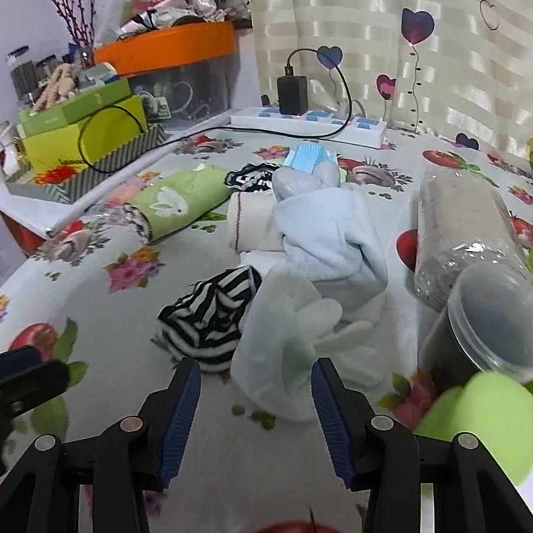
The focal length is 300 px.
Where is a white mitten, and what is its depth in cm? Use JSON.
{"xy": [288, 325], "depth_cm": 12.8}
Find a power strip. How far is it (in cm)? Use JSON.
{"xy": [365, 131], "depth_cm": 37.1}
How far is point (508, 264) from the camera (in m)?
0.126
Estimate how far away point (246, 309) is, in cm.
17.9
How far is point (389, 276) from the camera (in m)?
0.211
